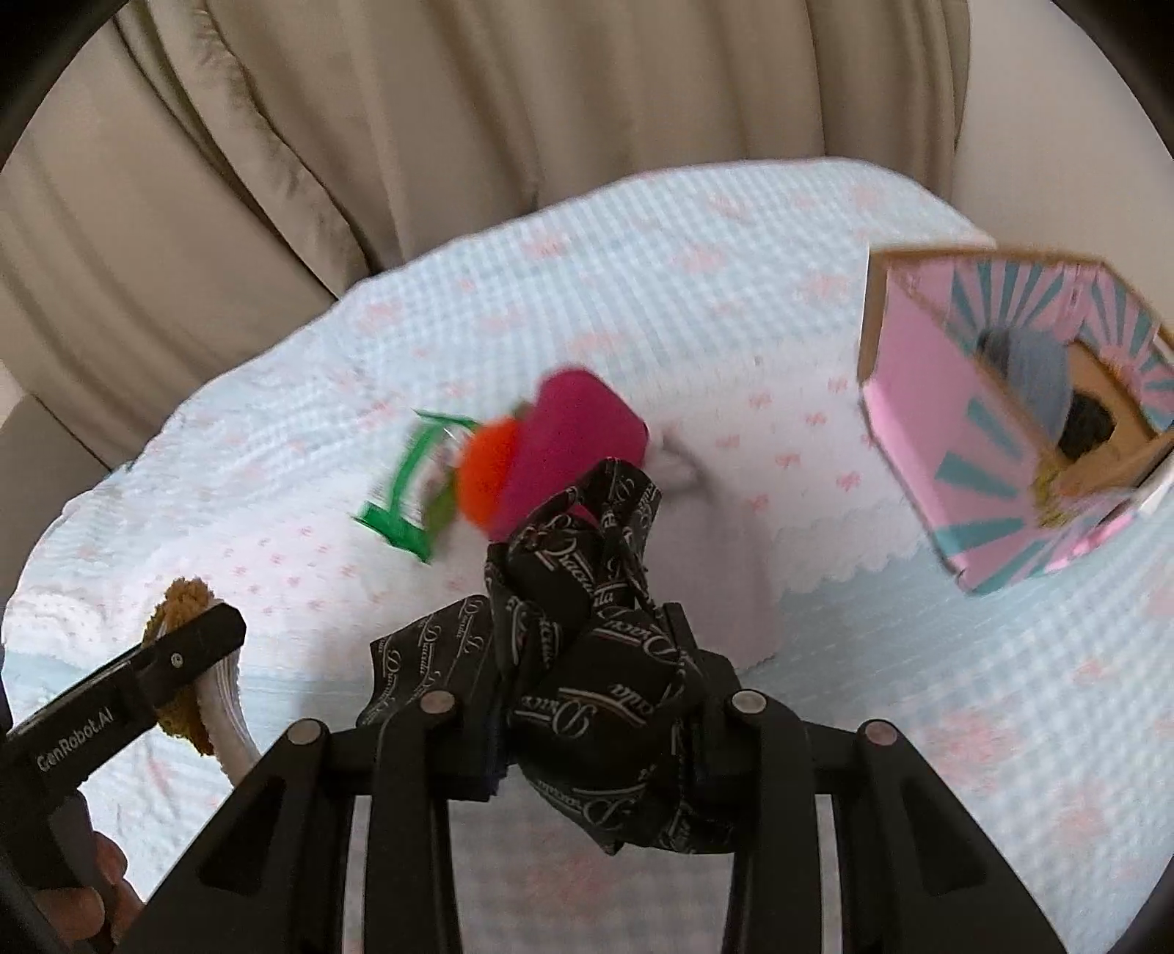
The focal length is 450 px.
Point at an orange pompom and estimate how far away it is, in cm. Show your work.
Position in the image: (486, 461)
Endpoints: (466, 517), (501, 418)
Size in the image = sqrt((501 - 466)**2 + (517 - 418)**2) = 105 px
Physical size ~ 5.8 cm
Distance from the camera = focal length * physical size / size in the image = 450 * 5.8 / 105 = 24.9 cm
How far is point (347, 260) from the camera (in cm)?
56.2
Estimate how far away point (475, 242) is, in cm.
43.5
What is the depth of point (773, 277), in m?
0.337
